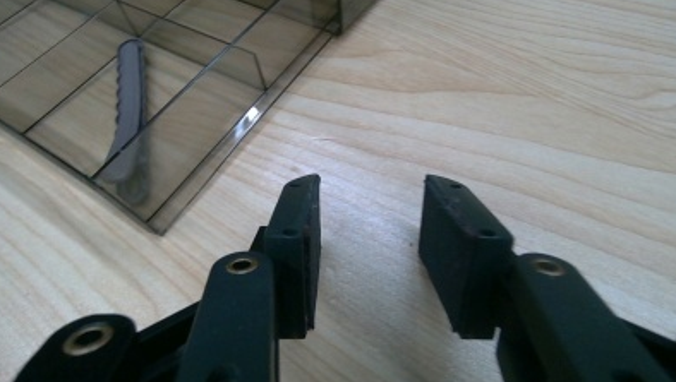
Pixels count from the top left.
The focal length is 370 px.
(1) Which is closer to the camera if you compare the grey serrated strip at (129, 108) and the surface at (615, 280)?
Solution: The surface at (615, 280)
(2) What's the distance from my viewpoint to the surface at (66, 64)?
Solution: 16.4 cm
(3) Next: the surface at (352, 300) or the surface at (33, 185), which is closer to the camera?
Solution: The surface at (352, 300)
